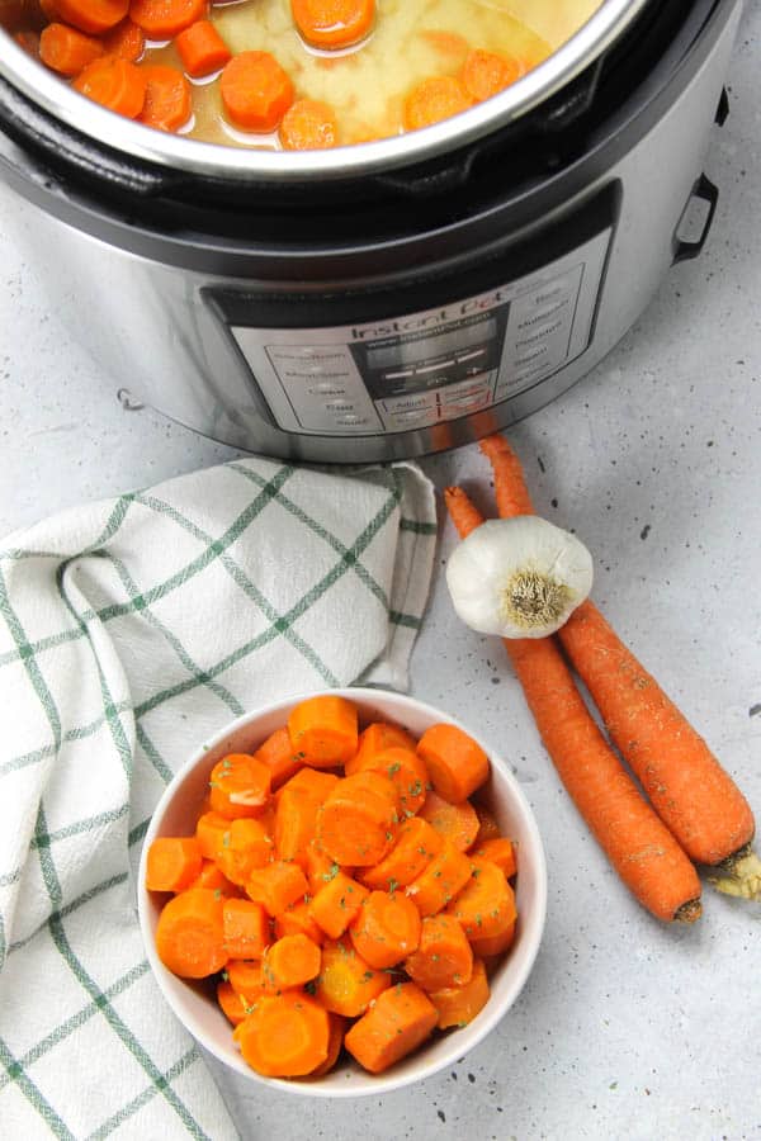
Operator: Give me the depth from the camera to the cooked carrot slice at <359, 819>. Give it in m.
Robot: 0.730m
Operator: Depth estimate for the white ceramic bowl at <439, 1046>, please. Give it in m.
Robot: 0.736m
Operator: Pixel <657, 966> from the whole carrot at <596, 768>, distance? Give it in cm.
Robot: 8.4cm
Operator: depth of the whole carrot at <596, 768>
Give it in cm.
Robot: 80.1cm
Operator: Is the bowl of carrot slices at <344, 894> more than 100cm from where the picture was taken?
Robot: no
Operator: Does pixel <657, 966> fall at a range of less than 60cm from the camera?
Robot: no
